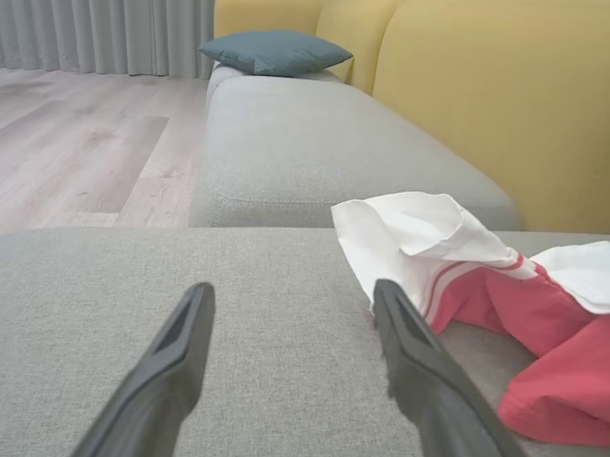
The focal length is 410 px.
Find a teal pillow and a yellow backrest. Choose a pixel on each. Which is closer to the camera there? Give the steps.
Teal pillow: at (270, 52), depth ≈ 156.2 cm
Yellow backrest: at (603, 94), depth ≈ 59.9 cm
Comparison: 59.9 < 156.2
Closer: yellow backrest
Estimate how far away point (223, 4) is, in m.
2.531
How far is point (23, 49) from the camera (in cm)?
316.2
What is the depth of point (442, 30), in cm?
107.1
